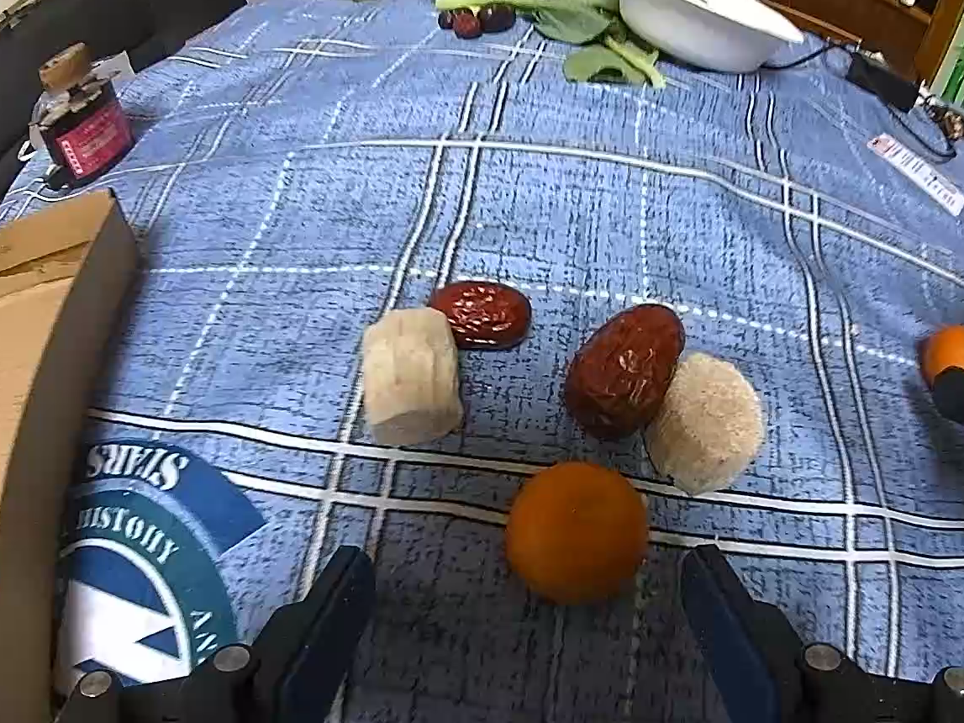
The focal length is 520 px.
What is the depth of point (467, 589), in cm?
12.4
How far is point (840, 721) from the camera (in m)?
0.056
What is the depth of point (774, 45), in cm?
25.2
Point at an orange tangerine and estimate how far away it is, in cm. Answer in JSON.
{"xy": [576, 532], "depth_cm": 11.1}
